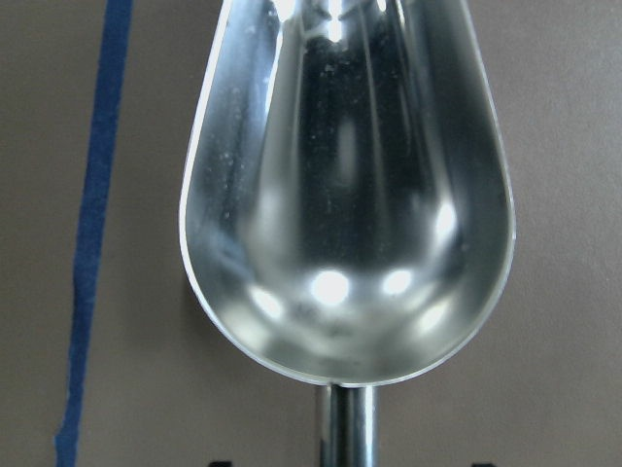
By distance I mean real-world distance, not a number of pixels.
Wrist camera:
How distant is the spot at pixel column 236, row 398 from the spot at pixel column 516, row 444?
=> 11.4cm.
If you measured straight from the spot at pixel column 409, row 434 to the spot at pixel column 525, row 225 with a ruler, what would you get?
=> 9.5cm.
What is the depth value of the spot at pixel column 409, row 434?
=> 17.9cm.
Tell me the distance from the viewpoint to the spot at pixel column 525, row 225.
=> 17.6cm.
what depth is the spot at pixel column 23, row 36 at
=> 16.7cm.
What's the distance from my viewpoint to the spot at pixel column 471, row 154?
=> 16.1cm.
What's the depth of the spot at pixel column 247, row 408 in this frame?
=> 17.7cm.
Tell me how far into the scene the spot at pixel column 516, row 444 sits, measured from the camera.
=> 18.1cm.
